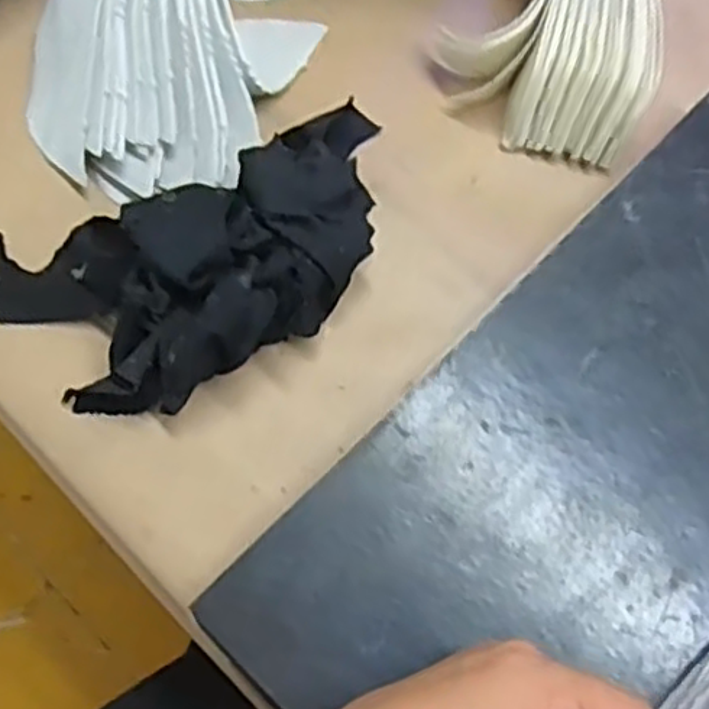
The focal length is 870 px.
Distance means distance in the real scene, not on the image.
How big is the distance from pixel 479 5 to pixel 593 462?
8.97 inches

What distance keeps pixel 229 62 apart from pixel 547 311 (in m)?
0.168

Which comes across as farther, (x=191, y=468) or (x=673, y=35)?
(x=673, y=35)

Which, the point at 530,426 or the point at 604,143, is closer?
the point at 530,426

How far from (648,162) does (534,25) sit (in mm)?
73

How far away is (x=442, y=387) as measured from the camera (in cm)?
33.9

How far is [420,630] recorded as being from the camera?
0.310 metres

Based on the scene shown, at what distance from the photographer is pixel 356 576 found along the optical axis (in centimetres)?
31.6

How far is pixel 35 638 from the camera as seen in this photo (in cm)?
104.1

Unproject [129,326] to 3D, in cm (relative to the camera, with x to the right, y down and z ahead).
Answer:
(-8.6, -0.9, 34.0)

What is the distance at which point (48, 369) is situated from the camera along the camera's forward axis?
363 millimetres

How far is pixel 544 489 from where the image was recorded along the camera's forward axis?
32.7 cm

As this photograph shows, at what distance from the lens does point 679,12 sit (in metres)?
0.428

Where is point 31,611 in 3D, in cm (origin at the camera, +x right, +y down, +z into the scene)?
(-39.8, 31.9, 105.5)

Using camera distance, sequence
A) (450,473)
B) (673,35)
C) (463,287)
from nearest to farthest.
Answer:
(450,473), (463,287), (673,35)

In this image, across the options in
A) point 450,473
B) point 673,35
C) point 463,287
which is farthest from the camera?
point 673,35

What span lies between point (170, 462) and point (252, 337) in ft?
0.203

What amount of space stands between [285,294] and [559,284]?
0.358ft

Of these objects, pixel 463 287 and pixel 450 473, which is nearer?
pixel 450 473

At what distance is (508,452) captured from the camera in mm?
331

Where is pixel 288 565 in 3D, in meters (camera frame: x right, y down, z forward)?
(-0.024, 0.079, 0.318)

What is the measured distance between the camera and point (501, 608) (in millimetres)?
312

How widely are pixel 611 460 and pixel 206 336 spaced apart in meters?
0.160
